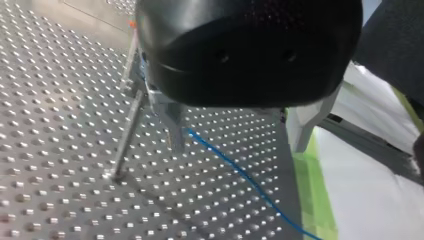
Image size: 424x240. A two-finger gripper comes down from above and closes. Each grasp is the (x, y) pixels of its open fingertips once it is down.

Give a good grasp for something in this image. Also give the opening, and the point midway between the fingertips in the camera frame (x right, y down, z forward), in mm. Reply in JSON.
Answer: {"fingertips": [[206, 158], [216, 145]], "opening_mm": 31, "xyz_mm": [-5, 29, 391]}

